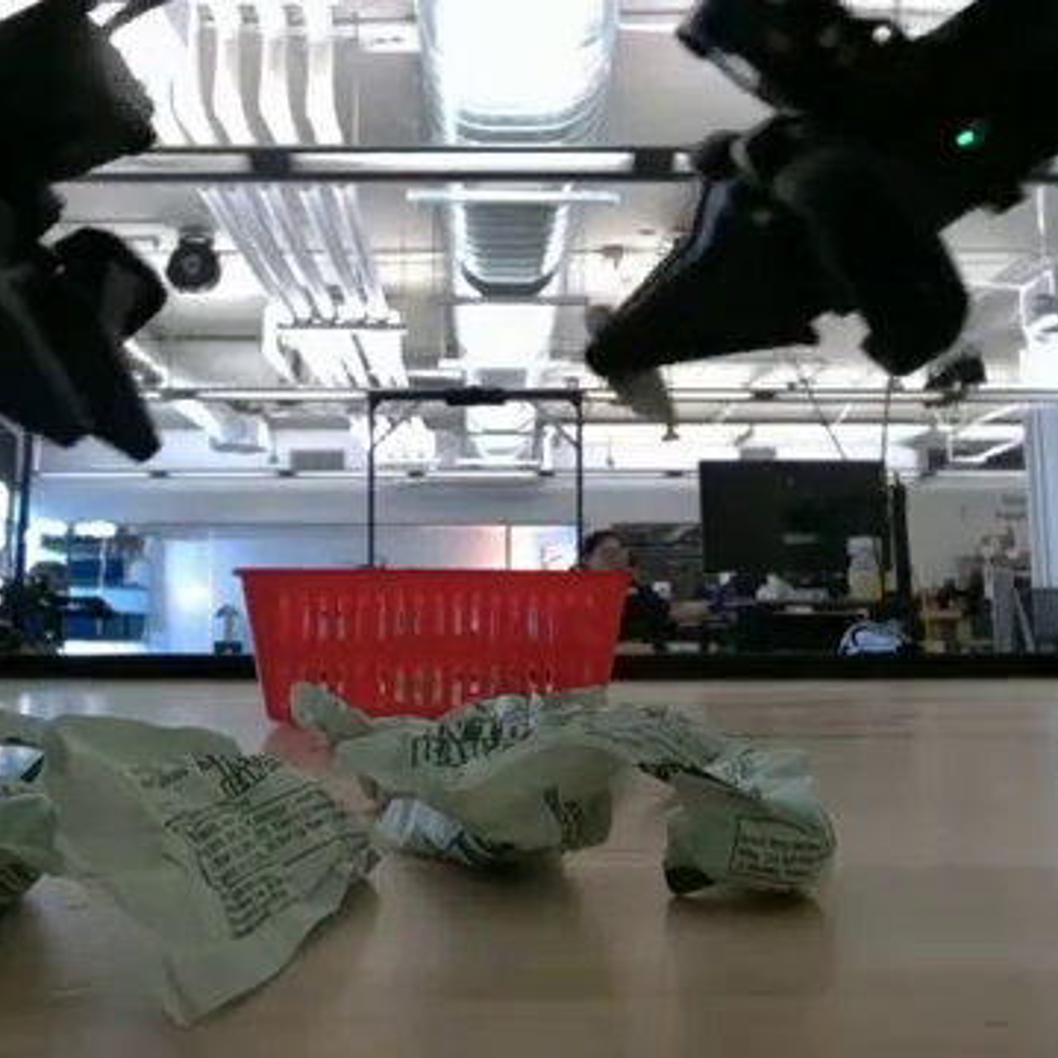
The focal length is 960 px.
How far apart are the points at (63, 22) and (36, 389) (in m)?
0.118
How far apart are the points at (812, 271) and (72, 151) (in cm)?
25.5
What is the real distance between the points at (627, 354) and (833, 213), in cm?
10.9
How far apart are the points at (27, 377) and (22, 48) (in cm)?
10.7
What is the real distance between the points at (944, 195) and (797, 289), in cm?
5.4
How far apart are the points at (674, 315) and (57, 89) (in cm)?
21.1
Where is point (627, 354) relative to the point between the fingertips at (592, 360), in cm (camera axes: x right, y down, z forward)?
1.2, 0.0, -1.0
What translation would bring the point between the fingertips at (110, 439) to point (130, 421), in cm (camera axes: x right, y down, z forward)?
-0.1, -0.8, 2.1
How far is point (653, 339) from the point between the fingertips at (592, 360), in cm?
2.6
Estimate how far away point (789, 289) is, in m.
0.305
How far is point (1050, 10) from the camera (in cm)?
28.5
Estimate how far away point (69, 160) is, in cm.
34.0
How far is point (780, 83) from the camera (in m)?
0.294
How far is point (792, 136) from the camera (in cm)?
31.0
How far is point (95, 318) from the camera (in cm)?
34.8
